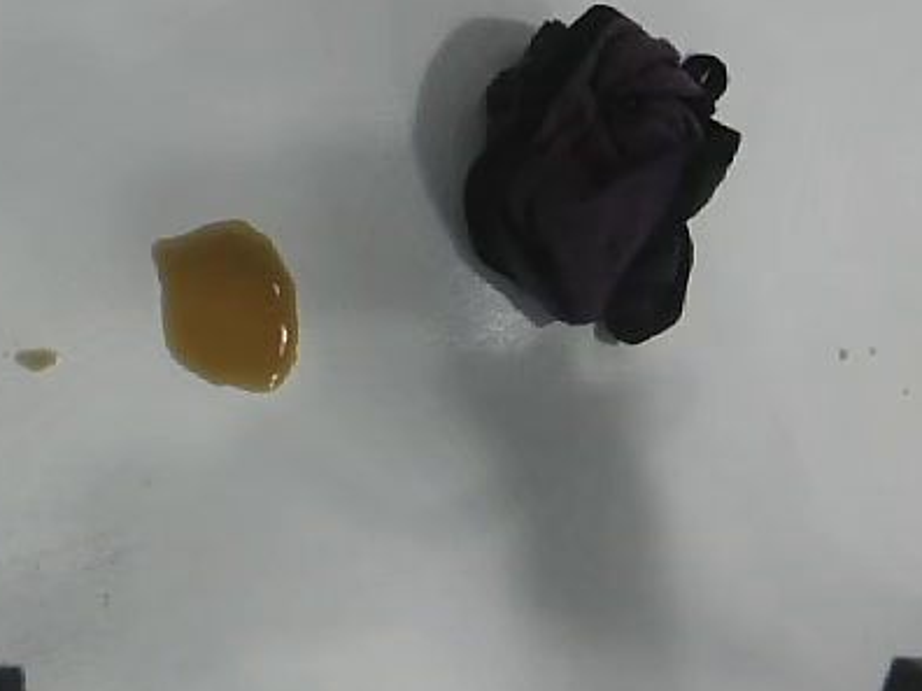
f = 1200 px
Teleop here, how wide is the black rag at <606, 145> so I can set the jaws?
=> The black rag at <606, 145>: about 6.9 cm.
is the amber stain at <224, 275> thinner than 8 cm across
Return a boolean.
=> true
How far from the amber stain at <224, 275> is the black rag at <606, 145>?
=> About 11.9 cm, straight-line.
